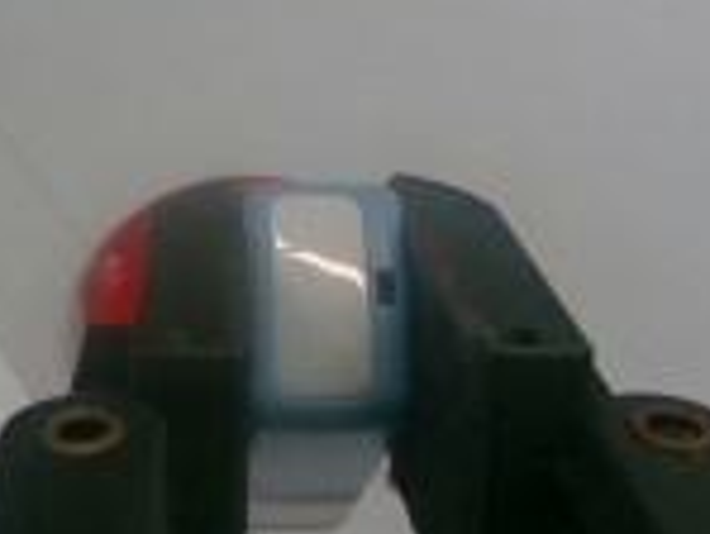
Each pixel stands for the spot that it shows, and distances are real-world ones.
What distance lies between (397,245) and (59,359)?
17.6 cm

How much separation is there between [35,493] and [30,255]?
222 mm

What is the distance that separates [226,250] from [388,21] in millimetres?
265

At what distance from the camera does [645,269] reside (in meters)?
0.273

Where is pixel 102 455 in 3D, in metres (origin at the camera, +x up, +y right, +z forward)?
(-0.012, -0.017, 0.067)

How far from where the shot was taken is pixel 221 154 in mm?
299

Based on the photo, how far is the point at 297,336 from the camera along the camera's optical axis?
0.091 meters

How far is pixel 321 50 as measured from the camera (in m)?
0.331

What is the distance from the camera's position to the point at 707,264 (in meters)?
0.274

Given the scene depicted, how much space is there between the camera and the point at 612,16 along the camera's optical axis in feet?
1.118

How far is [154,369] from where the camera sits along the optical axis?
0.074 metres

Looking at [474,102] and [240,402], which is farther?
[474,102]

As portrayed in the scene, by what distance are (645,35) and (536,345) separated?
28.0 cm

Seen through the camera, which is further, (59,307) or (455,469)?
(59,307)

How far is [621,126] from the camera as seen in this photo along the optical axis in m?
0.307

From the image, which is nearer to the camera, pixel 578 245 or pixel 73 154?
pixel 578 245

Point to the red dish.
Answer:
(135, 264)

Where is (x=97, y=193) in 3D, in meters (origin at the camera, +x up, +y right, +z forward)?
(0.021, -0.074, 0.289)
